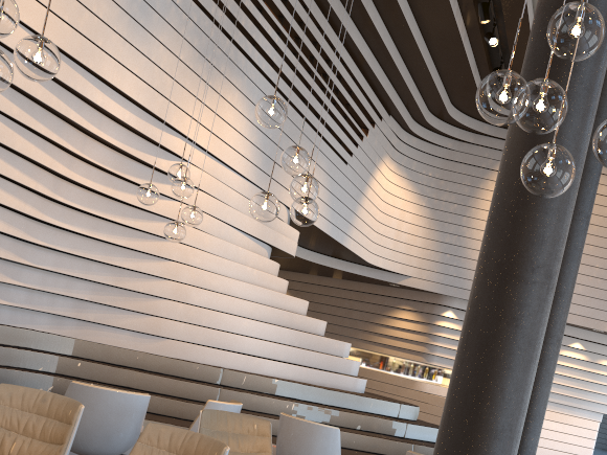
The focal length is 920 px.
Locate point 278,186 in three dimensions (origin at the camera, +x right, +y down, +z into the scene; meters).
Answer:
(-0.28, -0.46, 10.92)

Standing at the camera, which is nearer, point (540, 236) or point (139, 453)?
point (540, 236)

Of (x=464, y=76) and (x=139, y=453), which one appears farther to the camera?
(x=464, y=76)

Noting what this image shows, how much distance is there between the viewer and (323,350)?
33.1 ft

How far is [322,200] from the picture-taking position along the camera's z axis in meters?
12.6

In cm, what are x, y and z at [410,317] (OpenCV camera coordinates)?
(199, 166, 1702)

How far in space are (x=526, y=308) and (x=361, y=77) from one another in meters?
9.69

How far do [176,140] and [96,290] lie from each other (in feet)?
4.95

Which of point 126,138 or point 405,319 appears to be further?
point 405,319

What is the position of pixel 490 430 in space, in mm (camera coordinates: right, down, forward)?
(824, 889, 3960)

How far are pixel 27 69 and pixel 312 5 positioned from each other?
7.82 meters

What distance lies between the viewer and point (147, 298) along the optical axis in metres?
8.64

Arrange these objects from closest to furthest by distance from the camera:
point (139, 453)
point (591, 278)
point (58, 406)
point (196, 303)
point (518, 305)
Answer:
point (518, 305), point (139, 453), point (58, 406), point (196, 303), point (591, 278)

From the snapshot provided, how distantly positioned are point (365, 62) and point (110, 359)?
245 inches

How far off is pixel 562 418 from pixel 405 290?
4.00 metres

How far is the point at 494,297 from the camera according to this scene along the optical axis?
406cm

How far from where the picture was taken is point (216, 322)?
9.11m

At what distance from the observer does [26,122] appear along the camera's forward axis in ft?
21.4

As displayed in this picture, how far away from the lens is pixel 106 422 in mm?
5964

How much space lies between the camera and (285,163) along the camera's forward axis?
17.4ft

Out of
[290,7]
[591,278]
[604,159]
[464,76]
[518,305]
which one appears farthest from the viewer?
[591,278]

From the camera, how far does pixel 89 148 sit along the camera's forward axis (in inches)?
294

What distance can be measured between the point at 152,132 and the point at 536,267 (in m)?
4.64
